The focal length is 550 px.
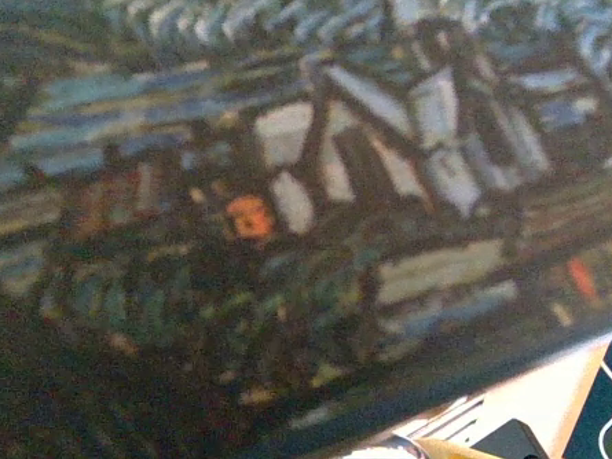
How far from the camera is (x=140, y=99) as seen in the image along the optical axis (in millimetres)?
71

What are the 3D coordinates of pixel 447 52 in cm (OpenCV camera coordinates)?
(1.8, -2.3, 7.2)

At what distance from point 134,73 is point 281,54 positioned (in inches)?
0.75

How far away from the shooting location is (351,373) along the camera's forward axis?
61 millimetres

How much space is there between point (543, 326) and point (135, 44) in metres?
0.062

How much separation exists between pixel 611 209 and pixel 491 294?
1.9 cm

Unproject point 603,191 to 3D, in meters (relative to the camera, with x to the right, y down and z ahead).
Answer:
(0.037, -0.005, 0.067)

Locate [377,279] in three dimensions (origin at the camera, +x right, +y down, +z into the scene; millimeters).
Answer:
(8, 6, 64)

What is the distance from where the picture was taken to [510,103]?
0.070m

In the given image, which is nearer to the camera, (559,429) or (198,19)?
(198,19)

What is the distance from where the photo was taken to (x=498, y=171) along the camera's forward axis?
0.068 m

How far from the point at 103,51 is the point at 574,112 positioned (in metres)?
0.061

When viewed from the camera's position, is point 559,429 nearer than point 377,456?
No

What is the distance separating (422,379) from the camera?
0.061 m

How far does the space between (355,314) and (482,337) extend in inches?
0.59

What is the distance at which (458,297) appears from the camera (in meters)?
0.064

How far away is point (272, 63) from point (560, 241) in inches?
1.66

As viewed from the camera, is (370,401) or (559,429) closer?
(370,401)

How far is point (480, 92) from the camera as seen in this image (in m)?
0.071

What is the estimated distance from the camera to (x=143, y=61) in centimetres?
7.2

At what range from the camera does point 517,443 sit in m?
0.176
